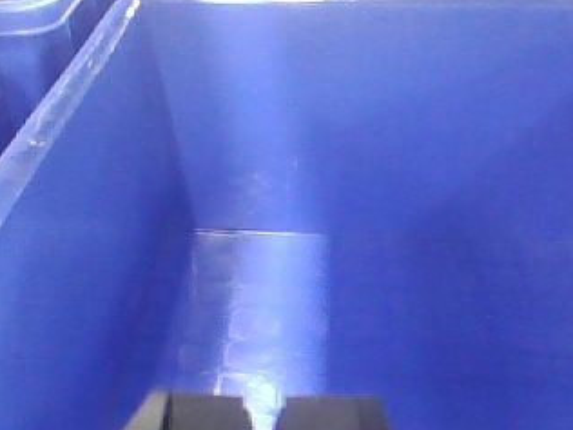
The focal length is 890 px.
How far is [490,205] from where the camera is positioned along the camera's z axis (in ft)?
2.003

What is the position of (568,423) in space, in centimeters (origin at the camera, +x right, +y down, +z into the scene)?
(14.5, 10.8, 47.2)

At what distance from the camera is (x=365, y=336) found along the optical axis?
0.532 metres

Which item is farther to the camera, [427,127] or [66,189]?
[427,127]

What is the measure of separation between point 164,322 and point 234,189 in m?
0.118

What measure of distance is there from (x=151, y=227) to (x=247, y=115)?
0.099 meters

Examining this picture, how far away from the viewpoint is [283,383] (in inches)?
19.47

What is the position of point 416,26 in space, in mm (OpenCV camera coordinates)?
(79, -115, 560)

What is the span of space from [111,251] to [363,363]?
0.156 m

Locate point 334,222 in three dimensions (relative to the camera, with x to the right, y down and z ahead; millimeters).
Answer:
(33, 5, 624)

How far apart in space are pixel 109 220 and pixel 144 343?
9.0 cm

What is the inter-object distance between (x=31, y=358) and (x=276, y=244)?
0.285 m

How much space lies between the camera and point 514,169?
59.8 centimetres

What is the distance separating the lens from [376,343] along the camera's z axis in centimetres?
52.7

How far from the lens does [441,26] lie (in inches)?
22.03

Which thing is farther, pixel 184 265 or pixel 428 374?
pixel 184 265

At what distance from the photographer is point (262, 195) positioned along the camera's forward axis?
617mm

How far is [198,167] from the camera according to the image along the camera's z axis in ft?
1.996

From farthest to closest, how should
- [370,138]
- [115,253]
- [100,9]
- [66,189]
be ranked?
[370,138] > [100,9] > [115,253] > [66,189]

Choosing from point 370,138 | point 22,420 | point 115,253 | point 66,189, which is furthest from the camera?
point 370,138

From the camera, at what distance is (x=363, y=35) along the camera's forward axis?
564 millimetres

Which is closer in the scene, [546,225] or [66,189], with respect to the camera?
[66,189]

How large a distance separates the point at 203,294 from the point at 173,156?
0.096m
